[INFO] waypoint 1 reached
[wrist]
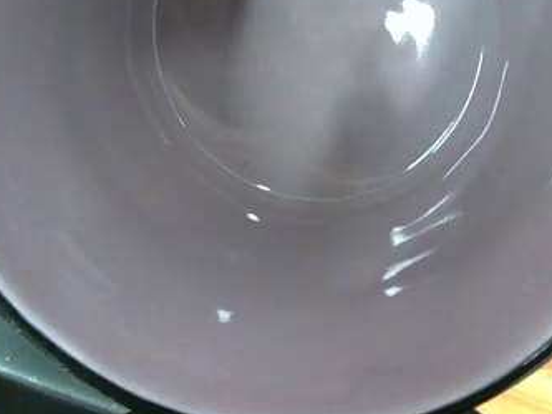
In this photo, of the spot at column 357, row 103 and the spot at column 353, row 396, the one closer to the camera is the spot at column 353, row 396.
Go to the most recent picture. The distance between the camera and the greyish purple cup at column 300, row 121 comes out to 128 millimeters.
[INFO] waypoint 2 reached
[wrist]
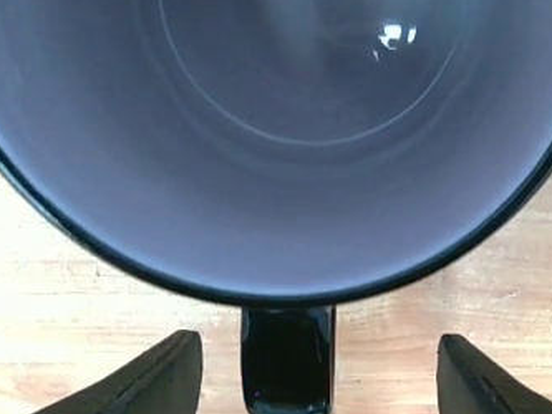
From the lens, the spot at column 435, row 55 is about 159 millimeters away.
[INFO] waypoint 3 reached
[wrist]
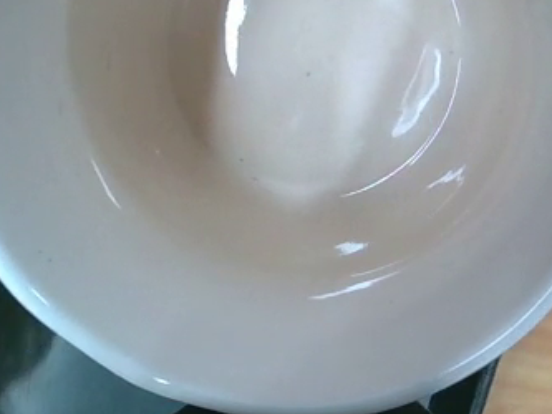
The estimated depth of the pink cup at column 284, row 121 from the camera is 153 millimeters.
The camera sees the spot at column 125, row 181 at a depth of 114 millimeters.
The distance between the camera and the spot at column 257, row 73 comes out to 152 millimeters.
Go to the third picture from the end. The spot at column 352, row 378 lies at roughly 83 millimeters from the camera.
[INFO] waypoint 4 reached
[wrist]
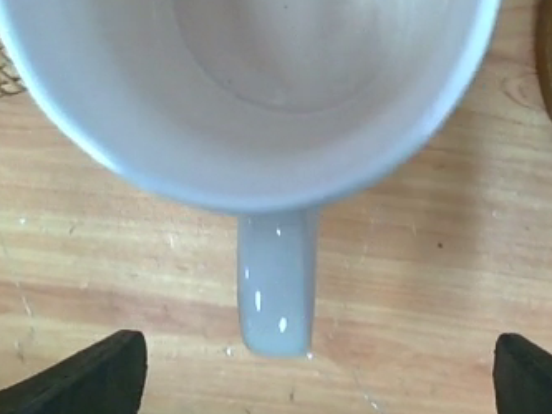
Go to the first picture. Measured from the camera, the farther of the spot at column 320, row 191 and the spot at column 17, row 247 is the spot at column 320, row 191.
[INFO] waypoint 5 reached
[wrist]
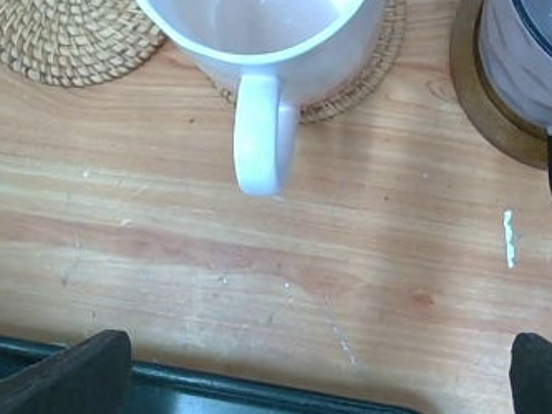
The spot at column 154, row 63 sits 320 millimeters from the camera.
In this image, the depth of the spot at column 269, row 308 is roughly 301 millimeters.
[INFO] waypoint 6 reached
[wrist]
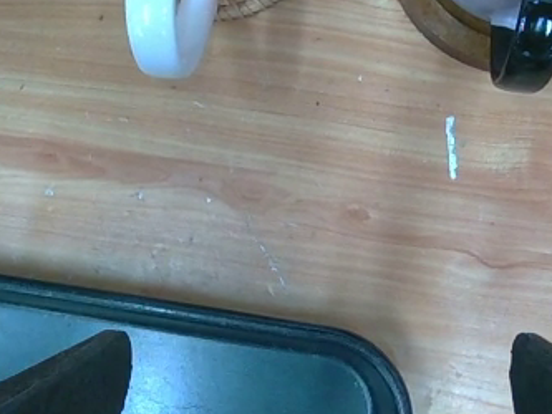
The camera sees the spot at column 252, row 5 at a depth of 275 millimeters.
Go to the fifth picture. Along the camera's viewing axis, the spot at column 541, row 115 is 250 millimeters out.
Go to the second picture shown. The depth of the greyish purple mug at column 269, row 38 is 165 millimeters.
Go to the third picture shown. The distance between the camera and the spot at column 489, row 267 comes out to 95 millimeters.
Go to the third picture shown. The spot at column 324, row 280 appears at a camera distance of 116 millimeters.
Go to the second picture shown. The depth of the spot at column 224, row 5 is 162 millimeters.
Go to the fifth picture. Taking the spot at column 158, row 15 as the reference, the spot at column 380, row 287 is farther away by 76 millimeters.
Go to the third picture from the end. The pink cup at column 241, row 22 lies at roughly 201 millimeters from the camera.
